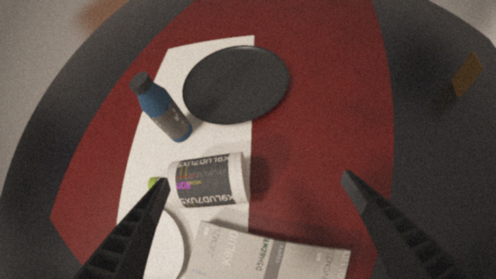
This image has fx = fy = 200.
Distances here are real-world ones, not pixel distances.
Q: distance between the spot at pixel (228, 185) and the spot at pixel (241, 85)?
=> 215mm.
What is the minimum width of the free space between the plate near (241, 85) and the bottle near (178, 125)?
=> 11mm.
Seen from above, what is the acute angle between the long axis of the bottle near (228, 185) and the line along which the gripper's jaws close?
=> 3°.
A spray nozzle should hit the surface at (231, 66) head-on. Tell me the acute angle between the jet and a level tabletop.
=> 90°.
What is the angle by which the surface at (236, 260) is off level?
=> 0°.
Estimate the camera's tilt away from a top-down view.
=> 28°.
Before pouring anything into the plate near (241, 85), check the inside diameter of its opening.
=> 210mm.
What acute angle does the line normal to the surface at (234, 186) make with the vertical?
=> 32°.
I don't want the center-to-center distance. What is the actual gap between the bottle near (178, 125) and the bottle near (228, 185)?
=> 54mm.
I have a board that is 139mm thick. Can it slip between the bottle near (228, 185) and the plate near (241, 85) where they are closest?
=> No.
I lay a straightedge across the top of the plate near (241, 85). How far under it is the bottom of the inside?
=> 13mm.
